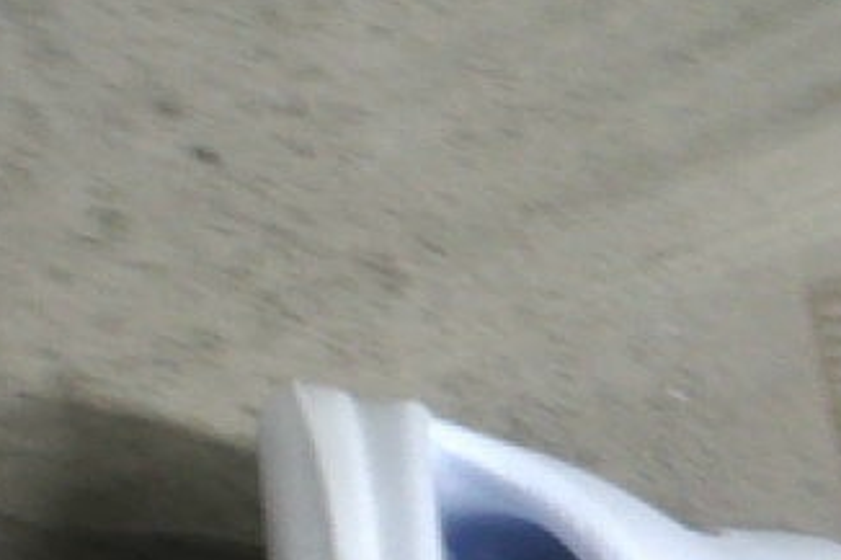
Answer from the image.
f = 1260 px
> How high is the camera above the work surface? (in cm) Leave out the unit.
11.7
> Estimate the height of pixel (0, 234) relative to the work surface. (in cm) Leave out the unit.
0.0
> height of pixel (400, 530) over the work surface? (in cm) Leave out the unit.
5.2
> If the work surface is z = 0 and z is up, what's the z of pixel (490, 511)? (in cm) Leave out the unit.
3.6
